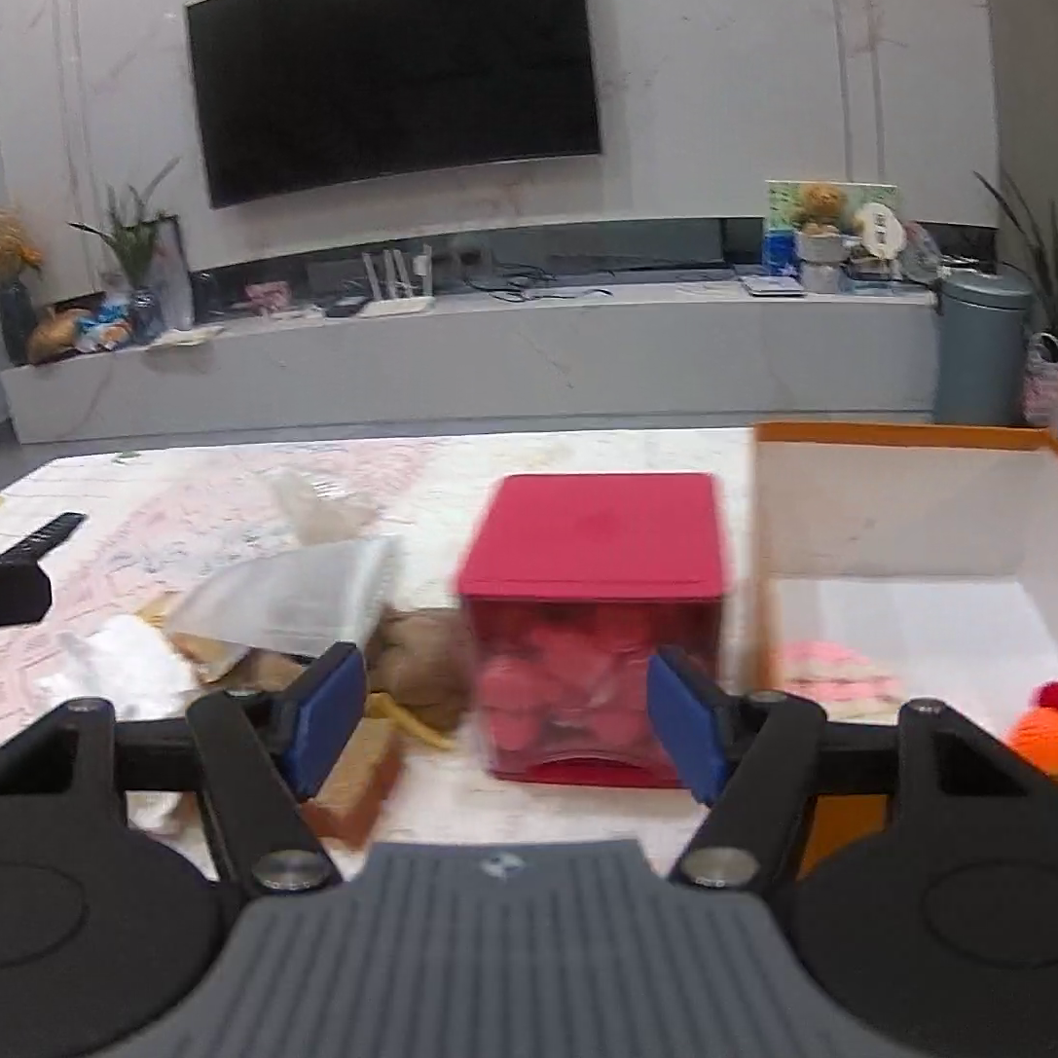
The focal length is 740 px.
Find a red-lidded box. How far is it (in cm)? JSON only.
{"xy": [598, 609], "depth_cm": 30.2}
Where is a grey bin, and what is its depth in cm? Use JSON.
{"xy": [983, 345], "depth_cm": 139.0}
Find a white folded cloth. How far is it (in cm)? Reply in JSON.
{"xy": [295, 600], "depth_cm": 38.5}
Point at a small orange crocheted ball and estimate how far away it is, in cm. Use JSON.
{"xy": [1049, 730], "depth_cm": 25.7}
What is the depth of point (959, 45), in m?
1.426
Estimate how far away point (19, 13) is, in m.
1.801
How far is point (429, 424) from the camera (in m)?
1.965
